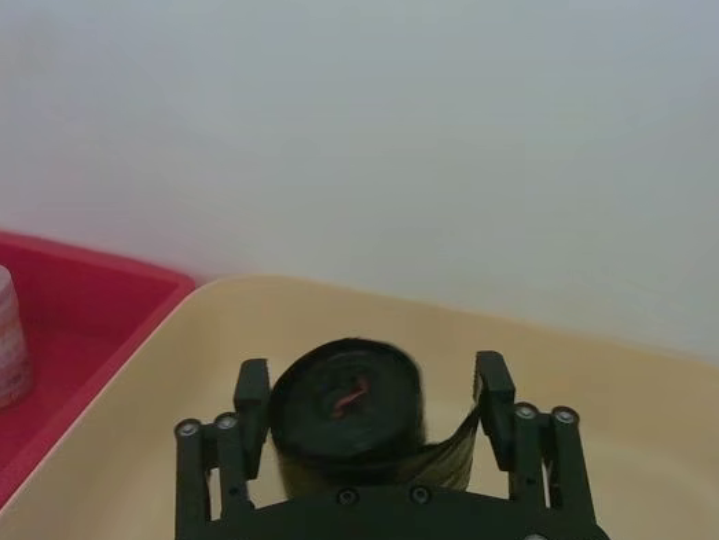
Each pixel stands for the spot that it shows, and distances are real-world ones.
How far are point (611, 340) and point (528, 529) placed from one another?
260mm

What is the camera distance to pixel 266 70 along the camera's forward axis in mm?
296

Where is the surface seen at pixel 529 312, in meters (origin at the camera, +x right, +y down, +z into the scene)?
(0.107, 0.027, 0.343)

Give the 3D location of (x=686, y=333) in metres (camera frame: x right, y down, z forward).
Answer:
(0.200, 0.039, 0.332)

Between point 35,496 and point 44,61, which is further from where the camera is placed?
point 44,61

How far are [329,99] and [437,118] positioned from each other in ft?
0.200

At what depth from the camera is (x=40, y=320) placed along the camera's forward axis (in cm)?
38.9

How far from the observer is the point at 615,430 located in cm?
35.5

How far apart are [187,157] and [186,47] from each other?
66mm

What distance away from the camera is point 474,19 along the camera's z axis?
264 mm

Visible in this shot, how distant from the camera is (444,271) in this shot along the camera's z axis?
340 millimetres

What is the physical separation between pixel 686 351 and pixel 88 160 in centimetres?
39.9

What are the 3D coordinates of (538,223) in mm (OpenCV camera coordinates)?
(103, -27, 313)

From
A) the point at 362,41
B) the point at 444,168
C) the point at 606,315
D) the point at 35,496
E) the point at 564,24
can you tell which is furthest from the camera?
the point at 606,315

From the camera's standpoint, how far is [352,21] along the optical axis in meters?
0.274

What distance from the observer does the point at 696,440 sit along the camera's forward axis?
0.341 m

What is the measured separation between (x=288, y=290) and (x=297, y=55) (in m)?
0.148

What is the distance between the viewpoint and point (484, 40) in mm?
268

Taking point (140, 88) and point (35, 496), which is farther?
point (140, 88)

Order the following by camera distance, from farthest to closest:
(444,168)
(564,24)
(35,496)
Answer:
(444,168) > (564,24) > (35,496)

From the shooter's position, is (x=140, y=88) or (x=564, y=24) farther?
(x=140, y=88)

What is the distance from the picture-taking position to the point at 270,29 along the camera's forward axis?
28.4 cm

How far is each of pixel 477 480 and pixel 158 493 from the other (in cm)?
18.5
